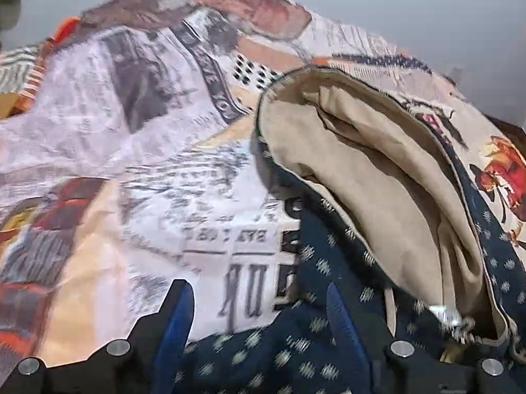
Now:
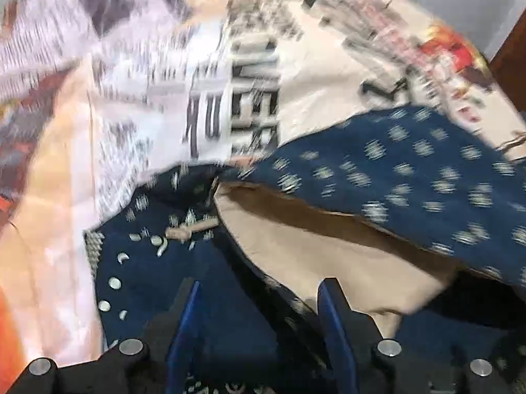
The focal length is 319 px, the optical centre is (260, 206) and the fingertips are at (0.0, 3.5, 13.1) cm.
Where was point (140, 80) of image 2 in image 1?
[175, 233]
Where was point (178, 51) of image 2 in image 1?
[221, 196]
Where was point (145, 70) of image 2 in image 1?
[181, 217]
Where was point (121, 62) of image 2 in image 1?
[154, 197]
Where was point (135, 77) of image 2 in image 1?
[169, 228]
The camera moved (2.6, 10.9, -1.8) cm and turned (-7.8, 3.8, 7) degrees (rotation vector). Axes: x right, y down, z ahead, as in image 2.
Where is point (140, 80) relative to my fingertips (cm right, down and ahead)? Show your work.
Same point in image 1: (175, 233)
Lens distortion: too large to triangulate
Depth by eye: about 25.2 cm
Right of the camera: about -10.6 cm
Down from the camera: about -11.2 cm
From the fingertips = (right, down, depth) - fingertips = (-10.6, -11.2, 25.2) - (0.0, 3.5, 13.1) = (-10.6, -14.7, 12.1) cm
Between the fingers? no
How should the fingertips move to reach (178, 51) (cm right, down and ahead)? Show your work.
Same point in image 1: (221, 196)
Lens distortion: too large to triangulate
Depth by eye: about 26.9 cm
Right of the camera: about -7.8 cm
Down from the camera: about -14.7 cm
From the fingertips = (right, down, depth) - fingertips = (-7.8, -14.7, 26.9) - (0.0, 3.5, 13.1) = (-7.8, -18.2, 13.8) cm
Between the fingers? no
